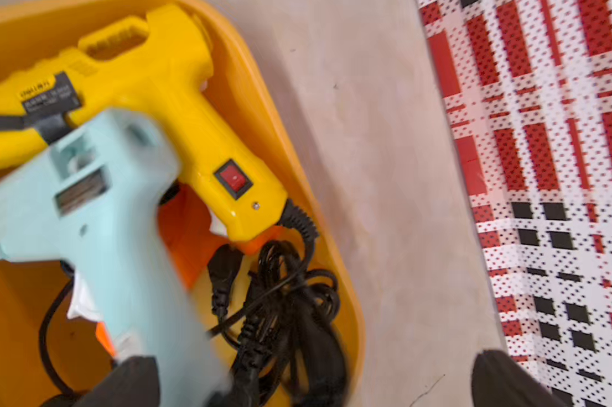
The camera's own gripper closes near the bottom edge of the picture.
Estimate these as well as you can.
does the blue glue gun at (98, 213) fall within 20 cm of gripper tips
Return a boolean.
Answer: True
